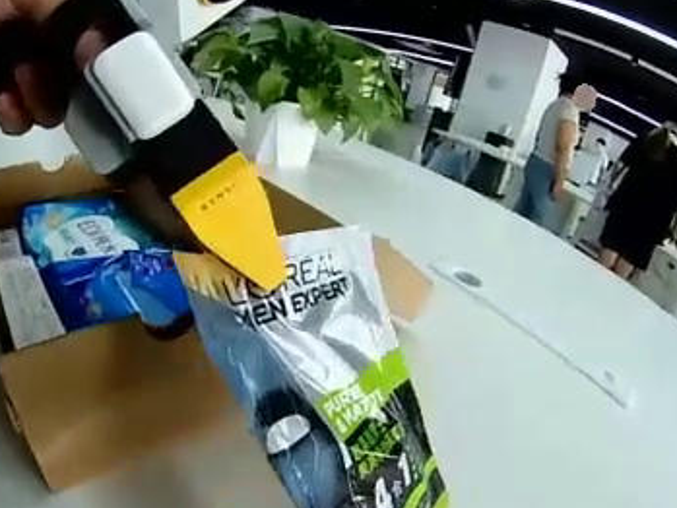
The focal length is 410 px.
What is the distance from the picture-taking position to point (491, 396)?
0.299 m

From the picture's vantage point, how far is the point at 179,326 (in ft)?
0.537

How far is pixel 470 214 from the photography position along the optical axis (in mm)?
827

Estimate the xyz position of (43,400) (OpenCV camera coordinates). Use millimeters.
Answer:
(-113, 51, 120)

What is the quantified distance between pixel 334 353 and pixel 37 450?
5.24 inches

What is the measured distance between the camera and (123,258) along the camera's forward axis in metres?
0.258

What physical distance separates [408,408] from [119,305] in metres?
0.172

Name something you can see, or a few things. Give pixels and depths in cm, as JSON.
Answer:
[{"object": "white round table", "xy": [608, 476], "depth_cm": 24.0}, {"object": "open cardboard shoe box", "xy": [113, 388], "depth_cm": 14.5}, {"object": "flat grey-and-green soft pouch", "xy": [326, 398], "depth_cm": 13.1}]

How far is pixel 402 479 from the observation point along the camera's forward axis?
0.437 feet

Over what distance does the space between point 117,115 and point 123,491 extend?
0.557 ft

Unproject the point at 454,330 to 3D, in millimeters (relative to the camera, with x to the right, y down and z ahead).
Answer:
(112, 71, 378)

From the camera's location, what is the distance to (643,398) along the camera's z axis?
361 millimetres

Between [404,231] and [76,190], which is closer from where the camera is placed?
[76,190]

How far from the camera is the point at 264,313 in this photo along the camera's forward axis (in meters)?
0.133

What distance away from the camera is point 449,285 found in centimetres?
46.8

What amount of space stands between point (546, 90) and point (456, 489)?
5904 mm

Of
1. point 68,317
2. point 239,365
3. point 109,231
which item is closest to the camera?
point 239,365

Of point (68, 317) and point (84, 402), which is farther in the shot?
point (68, 317)
